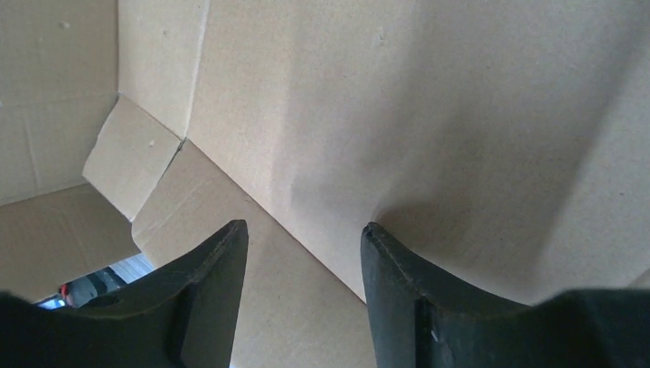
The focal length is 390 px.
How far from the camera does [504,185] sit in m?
0.111

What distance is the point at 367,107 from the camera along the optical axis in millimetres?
130

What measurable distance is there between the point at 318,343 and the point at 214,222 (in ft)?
0.239

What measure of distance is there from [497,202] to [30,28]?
204 mm

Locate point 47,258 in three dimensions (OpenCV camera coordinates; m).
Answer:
(-0.154, 0.041, 0.209)

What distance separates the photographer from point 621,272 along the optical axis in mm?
101

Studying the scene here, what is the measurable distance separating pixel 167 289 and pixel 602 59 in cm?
10.8

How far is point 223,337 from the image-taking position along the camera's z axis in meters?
0.109

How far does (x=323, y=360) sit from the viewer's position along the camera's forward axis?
0.524 ft

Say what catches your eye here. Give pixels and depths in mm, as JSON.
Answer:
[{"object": "creased panel", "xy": [438, 78], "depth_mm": 113}]

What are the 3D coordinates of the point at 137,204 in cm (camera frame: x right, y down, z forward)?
(-9.9, 1.1, 20.3)

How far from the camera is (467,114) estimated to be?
11.1 centimetres

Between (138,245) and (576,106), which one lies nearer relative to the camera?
(576,106)

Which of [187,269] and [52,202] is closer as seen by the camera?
[187,269]

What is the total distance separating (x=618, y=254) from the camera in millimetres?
100

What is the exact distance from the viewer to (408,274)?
9.2cm

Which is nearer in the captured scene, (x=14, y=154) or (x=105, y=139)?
(x=14, y=154)

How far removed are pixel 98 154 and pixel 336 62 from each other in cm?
17.0
